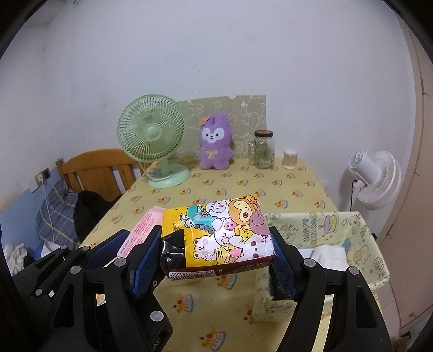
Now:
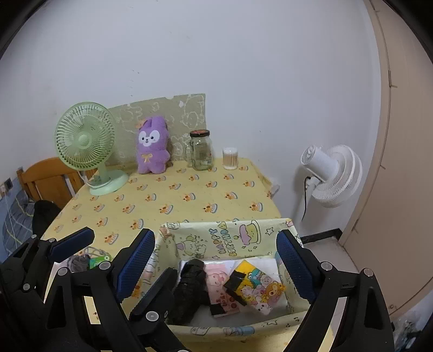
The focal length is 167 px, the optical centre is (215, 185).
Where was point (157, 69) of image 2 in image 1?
[219, 69]
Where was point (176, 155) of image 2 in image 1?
[236, 153]
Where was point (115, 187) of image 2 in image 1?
[177, 180]
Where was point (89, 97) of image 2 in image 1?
[145, 91]
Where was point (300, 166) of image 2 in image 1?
[347, 170]
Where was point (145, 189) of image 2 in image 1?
[212, 184]
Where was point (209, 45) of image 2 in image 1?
[268, 49]
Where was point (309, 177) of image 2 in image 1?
[356, 180]
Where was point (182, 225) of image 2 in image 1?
[282, 215]
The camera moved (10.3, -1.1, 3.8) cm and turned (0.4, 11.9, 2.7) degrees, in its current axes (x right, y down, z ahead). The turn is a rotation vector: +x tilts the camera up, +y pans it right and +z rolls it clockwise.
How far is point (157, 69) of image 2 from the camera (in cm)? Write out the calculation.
In image 1: (219, 69)
Lens distortion: too large to triangulate
Depth ≈ 50.8 cm
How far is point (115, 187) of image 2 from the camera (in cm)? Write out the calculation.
In image 1: (177, 180)
Lens distortion: too large to triangulate
Depth ≈ 51.9 cm
